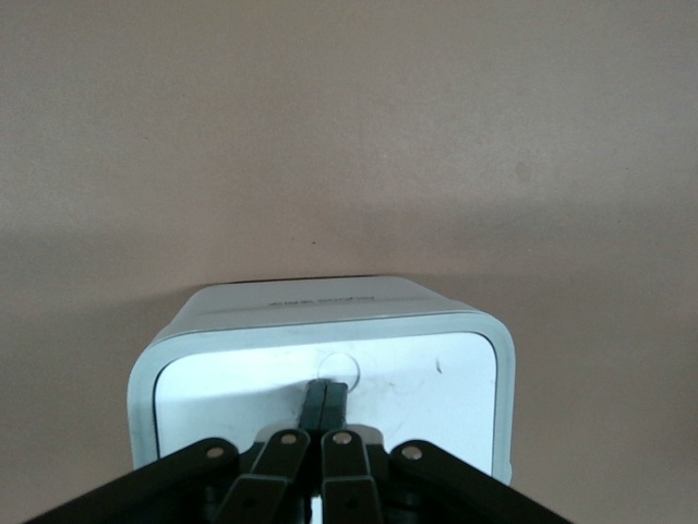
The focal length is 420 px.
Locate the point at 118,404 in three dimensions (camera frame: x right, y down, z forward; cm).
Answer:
(-14.0, 8.2, 25.0)

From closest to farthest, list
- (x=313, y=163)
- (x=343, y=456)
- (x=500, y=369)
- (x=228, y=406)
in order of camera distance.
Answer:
(x=343, y=456) → (x=228, y=406) → (x=500, y=369) → (x=313, y=163)

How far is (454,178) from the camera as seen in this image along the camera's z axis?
0.888 ft

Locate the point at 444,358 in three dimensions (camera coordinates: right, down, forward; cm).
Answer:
(3.7, 3.7, 16.9)

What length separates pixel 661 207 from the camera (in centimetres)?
30.4

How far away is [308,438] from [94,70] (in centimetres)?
22.2

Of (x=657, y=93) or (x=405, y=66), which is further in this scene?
(x=657, y=93)

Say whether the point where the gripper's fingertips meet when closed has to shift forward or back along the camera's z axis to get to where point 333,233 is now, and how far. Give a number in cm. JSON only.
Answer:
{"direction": "forward", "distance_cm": 9.7}

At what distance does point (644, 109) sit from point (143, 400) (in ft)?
1.138

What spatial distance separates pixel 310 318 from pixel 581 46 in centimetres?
25.9

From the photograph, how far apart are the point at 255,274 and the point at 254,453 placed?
0.148 m

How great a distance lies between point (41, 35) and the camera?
0.215 meters

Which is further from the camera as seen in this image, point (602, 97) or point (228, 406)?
point (602, 97)

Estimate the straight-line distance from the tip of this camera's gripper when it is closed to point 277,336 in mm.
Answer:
42

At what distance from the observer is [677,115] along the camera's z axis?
296 millimetres

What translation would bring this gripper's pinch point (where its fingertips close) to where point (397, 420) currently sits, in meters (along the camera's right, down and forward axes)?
(0.028, -0.001, 0.004)

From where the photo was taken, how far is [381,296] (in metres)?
0.209

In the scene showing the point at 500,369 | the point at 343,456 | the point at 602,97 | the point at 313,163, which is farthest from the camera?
the point at 602,97

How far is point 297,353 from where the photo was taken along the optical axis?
0.516ft

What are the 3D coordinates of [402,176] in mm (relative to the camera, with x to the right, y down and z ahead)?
(32, -57, 265)

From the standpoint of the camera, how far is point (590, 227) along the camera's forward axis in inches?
11.61

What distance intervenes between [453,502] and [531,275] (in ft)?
0.745

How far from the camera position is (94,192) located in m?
0.231

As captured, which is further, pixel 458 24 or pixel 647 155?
pixel 647 155

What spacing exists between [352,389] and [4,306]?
20.3cm

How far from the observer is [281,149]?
24.8 cm

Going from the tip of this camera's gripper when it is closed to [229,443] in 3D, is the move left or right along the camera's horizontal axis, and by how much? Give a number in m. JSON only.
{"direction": "left", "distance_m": 0.023}
